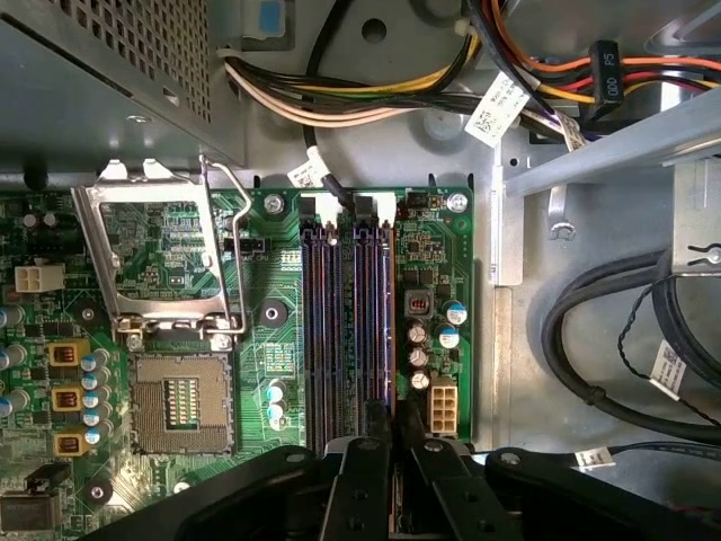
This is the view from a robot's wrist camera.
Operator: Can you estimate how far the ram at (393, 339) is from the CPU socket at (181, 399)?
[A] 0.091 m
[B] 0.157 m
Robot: [A] 0.091 m
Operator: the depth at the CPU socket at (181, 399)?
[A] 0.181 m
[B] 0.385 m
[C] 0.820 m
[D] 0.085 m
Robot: [A] 0.181 m
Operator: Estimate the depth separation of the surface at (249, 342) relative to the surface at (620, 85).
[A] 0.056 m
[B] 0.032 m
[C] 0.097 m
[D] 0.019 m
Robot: [B] 0.032 m
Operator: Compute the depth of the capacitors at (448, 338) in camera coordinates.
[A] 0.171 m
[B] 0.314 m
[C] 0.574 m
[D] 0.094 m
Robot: [A] 0.171 m
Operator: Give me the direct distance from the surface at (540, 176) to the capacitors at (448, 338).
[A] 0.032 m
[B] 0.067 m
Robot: [B] 0.067 m
